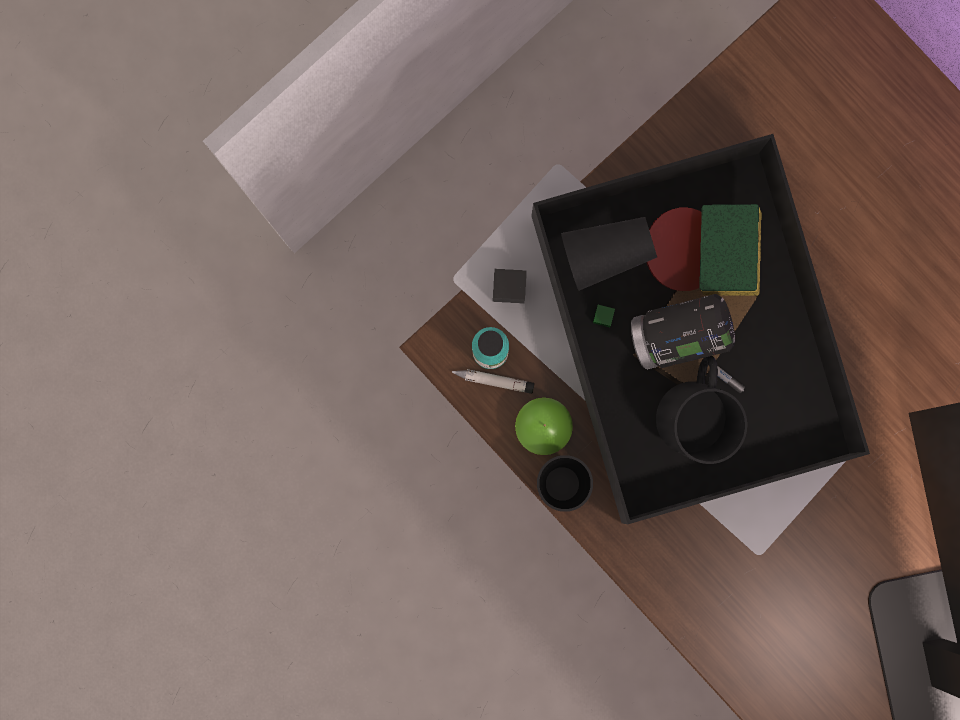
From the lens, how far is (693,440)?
2.606 meters

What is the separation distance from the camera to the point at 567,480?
2.660 meters

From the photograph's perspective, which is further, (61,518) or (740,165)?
(61,518)

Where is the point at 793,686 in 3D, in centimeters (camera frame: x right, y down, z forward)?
(38.8, 40.4, 264.6)

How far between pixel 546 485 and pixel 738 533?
246mm

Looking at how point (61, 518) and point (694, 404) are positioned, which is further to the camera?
point (61, 518)

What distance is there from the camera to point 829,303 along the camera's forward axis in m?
2.676

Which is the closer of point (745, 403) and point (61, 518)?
point (745, 403)

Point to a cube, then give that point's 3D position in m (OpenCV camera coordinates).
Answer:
(603, 315), at (0.153, -0.055, 2.650)

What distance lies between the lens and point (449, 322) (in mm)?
2677

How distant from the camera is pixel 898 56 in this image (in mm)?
2696

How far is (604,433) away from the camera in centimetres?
254.6

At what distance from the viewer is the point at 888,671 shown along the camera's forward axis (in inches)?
103.79

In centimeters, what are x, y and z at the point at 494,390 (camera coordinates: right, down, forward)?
(1.8, 3.8, 267.1)

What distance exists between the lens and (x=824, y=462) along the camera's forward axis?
8.497 feet

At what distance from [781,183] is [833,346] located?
20.8 centimetres

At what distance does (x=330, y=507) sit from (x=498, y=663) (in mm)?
365

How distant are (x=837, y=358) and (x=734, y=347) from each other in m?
0.161

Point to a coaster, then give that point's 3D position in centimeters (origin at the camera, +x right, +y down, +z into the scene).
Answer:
[677,249], at (23.9, -13.4, 259.4)
